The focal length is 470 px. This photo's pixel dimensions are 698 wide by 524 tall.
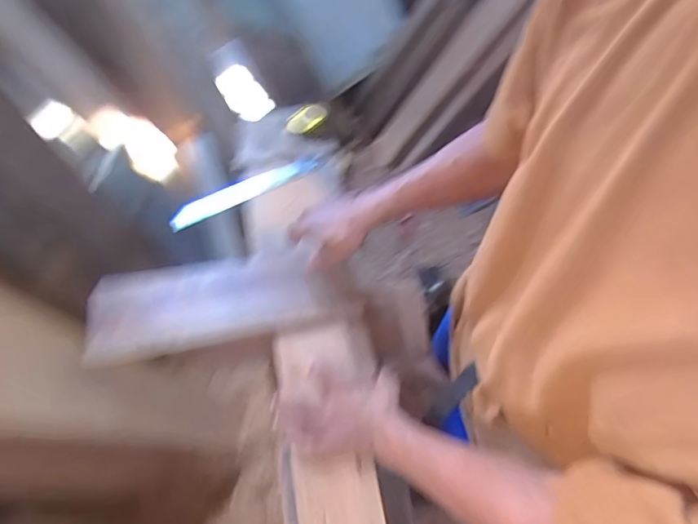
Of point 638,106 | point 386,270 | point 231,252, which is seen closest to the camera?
point 638,106

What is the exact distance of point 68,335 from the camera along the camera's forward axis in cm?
70.8

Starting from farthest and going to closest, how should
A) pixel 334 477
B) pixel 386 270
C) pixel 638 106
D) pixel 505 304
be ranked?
pixel 386 270
pixel 334 477
pixel 505 304
pixel 638 106

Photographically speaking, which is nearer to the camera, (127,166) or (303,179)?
(303,179)

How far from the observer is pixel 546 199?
0.320 m

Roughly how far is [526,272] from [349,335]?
0.366 metres

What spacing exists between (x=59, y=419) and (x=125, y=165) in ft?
1.847

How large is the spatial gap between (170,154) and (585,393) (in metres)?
1.054

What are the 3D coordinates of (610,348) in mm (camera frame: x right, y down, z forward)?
(148, 49, 265)

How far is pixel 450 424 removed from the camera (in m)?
0.565

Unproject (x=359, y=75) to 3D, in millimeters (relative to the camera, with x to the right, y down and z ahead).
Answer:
(38, -686, 1727)

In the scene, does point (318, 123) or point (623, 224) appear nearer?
point (623, 224)

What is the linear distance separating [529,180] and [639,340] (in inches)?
5.33

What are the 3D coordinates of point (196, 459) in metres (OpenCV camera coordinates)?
(-0.326, 0.423, 1.007)

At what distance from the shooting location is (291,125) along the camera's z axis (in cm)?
94.8

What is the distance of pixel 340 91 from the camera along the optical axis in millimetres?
1782

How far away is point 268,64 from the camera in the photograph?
5.003ft

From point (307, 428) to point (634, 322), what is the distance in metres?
0.461

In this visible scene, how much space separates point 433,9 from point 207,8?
696 millimetres

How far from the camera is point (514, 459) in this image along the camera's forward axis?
453mm

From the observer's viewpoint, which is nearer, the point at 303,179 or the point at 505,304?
the point at 505,304

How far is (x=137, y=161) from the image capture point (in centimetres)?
106.2

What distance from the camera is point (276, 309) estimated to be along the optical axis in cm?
69.2
